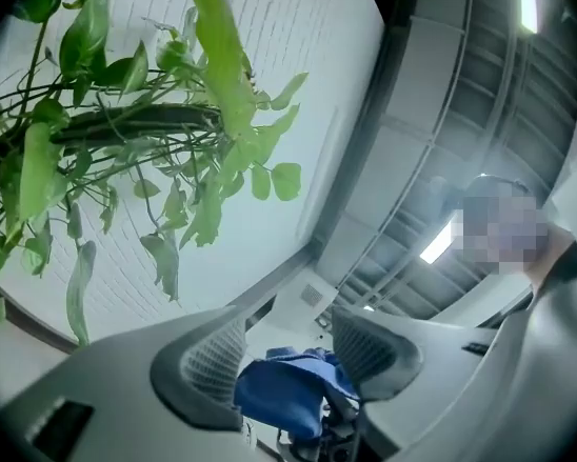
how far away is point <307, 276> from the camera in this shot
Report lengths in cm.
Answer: 296.0 centimetres
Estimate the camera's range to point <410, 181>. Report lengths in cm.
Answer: 148.3 centimetres
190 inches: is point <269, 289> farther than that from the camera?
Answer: no
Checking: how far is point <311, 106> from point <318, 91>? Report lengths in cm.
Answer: 15.4 centimetres
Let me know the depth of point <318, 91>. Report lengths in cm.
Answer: 102.3 centimetres
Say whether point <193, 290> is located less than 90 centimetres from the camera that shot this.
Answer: no
